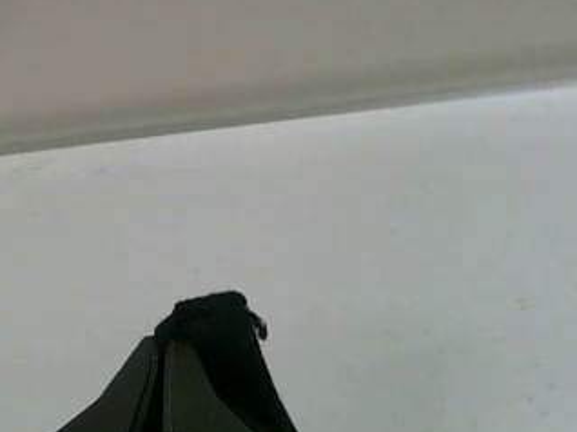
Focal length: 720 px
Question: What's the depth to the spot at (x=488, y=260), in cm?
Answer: About 63.5 centimetres

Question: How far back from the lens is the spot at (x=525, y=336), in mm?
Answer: About 583 millimetres

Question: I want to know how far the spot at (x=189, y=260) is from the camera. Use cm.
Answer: About 72.3 centimetres

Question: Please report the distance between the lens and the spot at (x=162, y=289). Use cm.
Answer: About 70.9 centimetres

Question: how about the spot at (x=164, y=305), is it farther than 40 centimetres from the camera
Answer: Yes

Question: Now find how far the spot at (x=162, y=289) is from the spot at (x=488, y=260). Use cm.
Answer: About 30.7 centimetres

